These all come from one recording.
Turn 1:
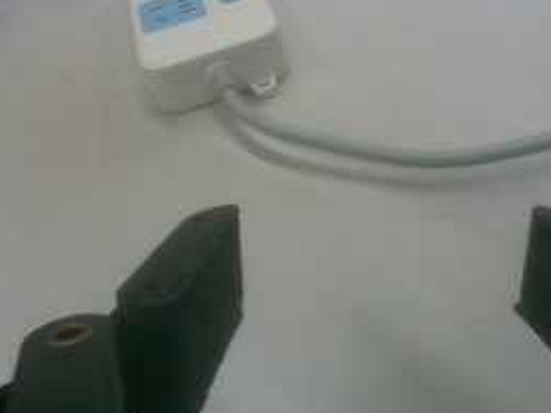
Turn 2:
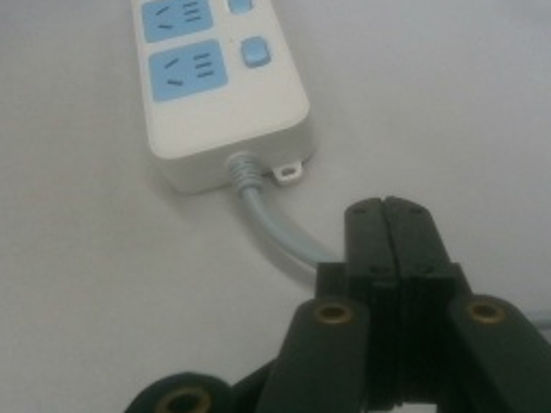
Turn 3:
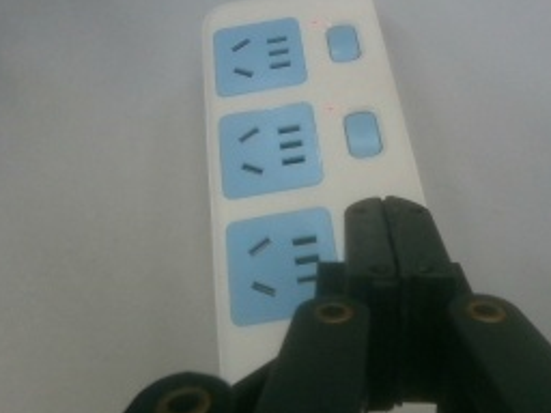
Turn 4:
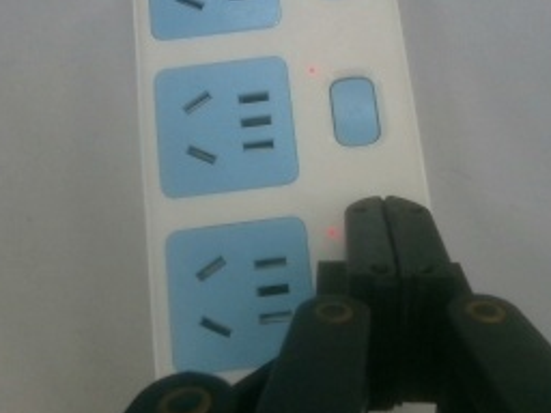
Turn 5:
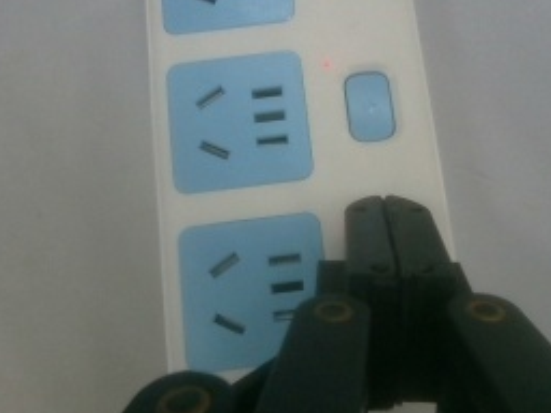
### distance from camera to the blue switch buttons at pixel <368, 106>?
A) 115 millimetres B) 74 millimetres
A

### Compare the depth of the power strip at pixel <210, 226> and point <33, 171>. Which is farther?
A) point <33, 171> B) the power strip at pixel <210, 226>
A

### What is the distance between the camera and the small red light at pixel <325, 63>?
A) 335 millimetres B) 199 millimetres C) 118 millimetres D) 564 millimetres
C

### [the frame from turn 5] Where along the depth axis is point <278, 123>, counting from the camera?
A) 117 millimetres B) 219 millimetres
A

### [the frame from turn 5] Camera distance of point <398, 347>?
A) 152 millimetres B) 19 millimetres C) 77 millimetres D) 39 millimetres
C

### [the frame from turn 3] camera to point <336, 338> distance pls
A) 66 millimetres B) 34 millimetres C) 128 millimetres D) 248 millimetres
A

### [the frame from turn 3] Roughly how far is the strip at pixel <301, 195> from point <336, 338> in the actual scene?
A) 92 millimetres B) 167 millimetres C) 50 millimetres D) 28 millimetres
A

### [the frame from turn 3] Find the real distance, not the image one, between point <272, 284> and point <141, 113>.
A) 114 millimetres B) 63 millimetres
A

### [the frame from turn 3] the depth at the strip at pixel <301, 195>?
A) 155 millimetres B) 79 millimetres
A

